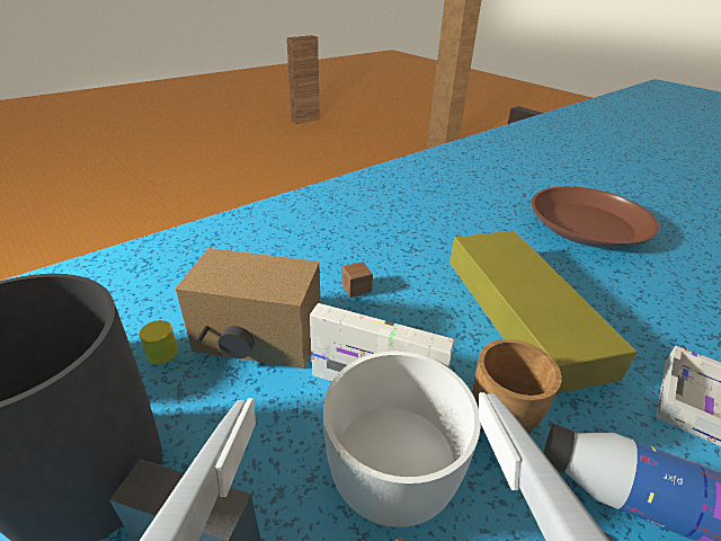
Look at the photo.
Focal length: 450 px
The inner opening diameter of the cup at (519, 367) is 5 cm.
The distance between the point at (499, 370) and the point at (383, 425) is 10 cm.
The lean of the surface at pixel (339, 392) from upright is 2 deg.
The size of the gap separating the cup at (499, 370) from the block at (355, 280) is 16 cm.
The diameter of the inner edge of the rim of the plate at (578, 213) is 15 cm.
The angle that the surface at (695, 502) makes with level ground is 41 deg.
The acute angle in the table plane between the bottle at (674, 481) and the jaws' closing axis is 26 deg.
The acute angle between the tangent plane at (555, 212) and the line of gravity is 89 deg.
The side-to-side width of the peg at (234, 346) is 3 cm.
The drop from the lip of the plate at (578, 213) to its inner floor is 2 cm.
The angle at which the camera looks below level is 36 deg.
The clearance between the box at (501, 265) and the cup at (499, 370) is 2 cm.
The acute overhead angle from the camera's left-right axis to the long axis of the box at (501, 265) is 76 deg.
